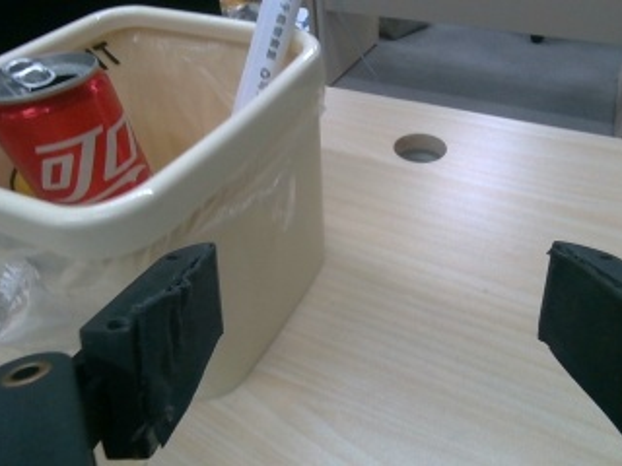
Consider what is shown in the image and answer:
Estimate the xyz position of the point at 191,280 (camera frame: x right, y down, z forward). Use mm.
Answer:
(-22, 9, 81)

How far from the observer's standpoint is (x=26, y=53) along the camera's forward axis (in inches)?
9.23

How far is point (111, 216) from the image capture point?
0.137 metres

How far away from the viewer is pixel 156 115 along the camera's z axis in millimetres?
305

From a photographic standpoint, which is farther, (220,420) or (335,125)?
(335,125)

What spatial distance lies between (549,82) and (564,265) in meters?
2.058

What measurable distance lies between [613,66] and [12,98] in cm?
230.8

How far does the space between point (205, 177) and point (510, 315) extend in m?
0.210

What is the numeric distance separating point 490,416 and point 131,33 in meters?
0.313

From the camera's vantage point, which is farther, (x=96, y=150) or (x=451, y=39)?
(x=451, y=39)

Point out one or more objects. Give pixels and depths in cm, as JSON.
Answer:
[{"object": "bin", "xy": [251, 195], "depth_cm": 18.8}, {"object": "can", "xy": [67, 121], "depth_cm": 19.6}]

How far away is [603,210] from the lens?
0.320 m

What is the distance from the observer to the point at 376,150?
40.4 centimetres

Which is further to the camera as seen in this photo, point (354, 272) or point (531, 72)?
point (531, 72)

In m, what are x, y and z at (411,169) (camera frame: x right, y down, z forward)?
(0.091, -0.057, 0.378)

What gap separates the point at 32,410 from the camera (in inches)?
2.12

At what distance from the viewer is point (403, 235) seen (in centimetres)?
32.0

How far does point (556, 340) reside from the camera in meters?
0.083
